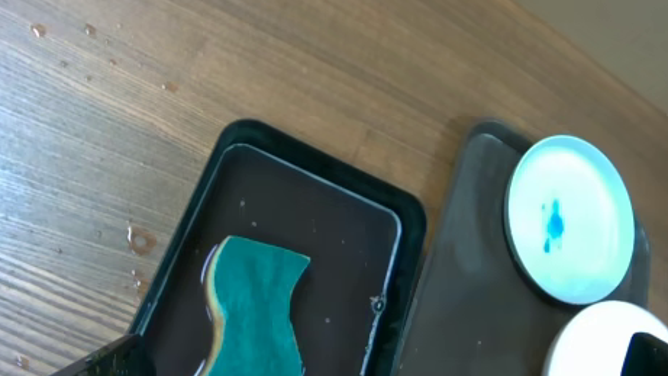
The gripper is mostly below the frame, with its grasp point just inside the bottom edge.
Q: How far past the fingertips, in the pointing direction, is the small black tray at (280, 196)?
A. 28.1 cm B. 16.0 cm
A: A
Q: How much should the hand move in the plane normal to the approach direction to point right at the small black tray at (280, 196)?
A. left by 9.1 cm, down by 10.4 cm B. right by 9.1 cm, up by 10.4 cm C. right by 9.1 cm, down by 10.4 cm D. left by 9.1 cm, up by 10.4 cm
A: A
